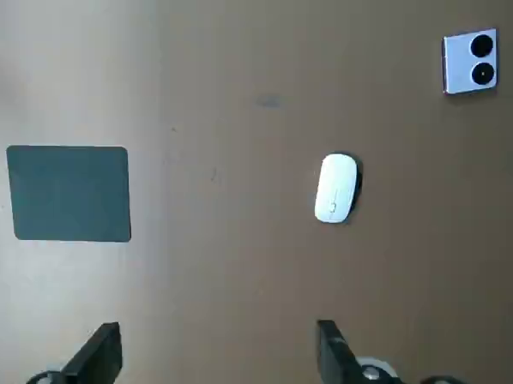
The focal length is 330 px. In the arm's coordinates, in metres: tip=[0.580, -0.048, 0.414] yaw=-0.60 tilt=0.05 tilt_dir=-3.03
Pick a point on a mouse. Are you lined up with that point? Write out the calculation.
Mouse: pixel (336, 187)
Spot straight below the gripper: (244, 204)
Gap right in the picture ~ 0.147 m
Gap up in the picture ~ 0.031 m
Picture right, in the arm's axes = (cos(yaw), sin(yaw)) = (cos(-0.60), sin(-0.60)) = (0.825, -0.565)
Picture up, in the arm's axes = (-sin(yaw), cos(yaw)) = (0.565, 0.825)
Move = gap right * picture right + gap up * picture up = 0.147 * (0.825, -0.565) + 0.031 * (0.565, 0.825) = (0.139, -0.057) m
Goal = tip + move = (0.580, -0.048) + (0.139, -0.057) = (0.719, -0.105) m
Length of the move = sqrt(0.139**2 + (-0.057)**2) = 0.150 m
Lined up (within 0.02 m)? 0.150 >= 0.02, so no
